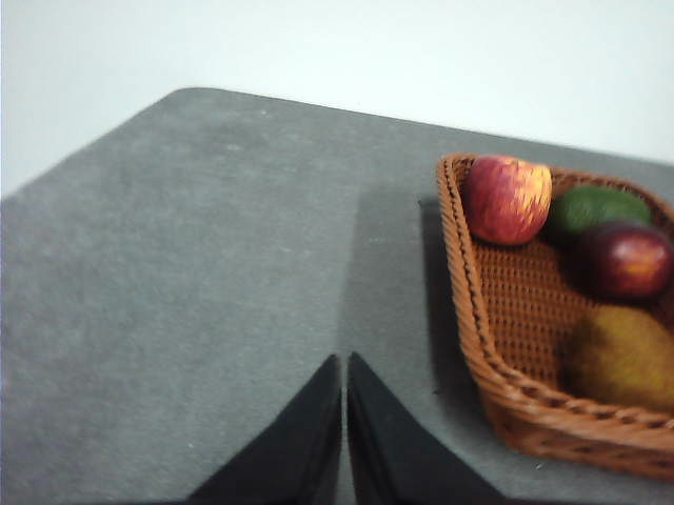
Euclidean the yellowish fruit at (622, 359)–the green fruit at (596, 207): 17.4 centimeters
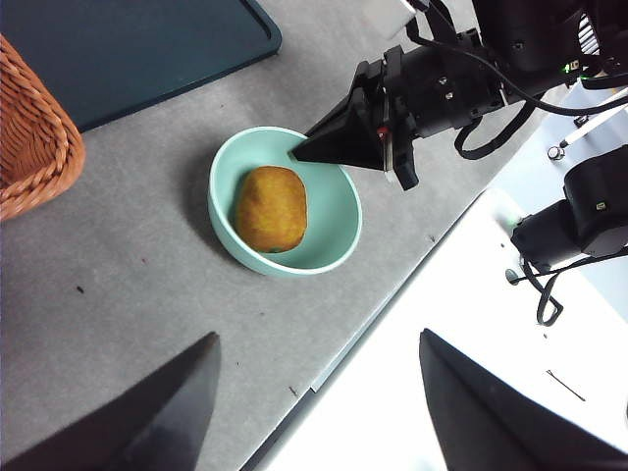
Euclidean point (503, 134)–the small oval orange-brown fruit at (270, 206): 19.3 centimeters
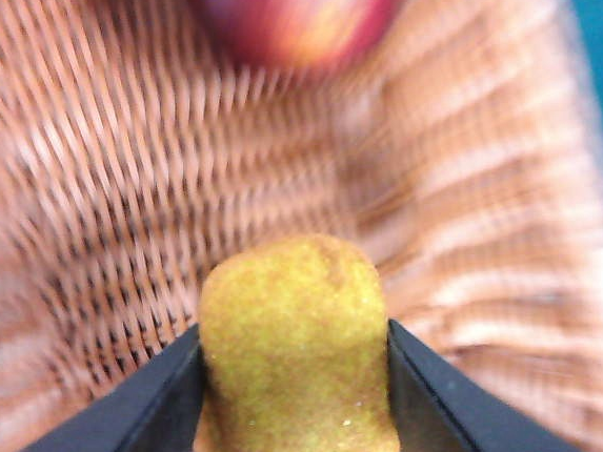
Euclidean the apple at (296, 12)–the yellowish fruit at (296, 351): 9.1 centimeters
